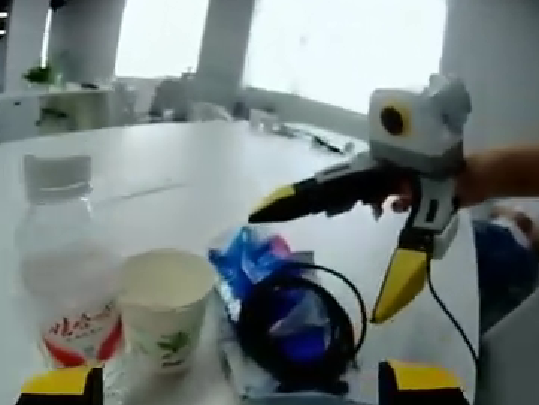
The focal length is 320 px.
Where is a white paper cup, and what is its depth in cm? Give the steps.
Pixel: (164, 283)
Opposite edges: (145, 358), (175, 249)
Apparent size = sqrt((175 - 145)^2 + (358 - 249)^2) = 113 px
Physical size ≈ 8.4 cm
Distance from the camera = focal length * physical size / apparent size = 320 * 8.4 / 113 = 23.8 cm
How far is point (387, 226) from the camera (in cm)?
58.1
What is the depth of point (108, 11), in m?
3.580
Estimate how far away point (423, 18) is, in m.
1.653
